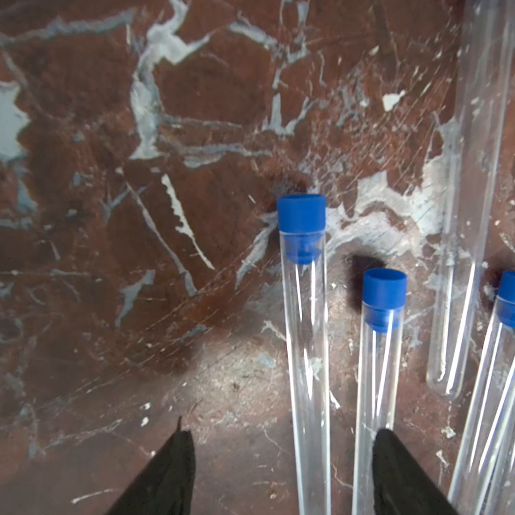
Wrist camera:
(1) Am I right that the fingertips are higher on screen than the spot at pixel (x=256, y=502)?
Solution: Yes.
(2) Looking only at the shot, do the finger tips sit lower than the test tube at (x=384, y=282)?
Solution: Yes.
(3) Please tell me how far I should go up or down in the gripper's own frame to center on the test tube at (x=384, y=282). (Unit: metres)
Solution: Up: 0.035 metres.
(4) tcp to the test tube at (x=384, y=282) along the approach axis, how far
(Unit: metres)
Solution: 0.033 metres.
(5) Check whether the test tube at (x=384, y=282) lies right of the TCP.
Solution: Yes.
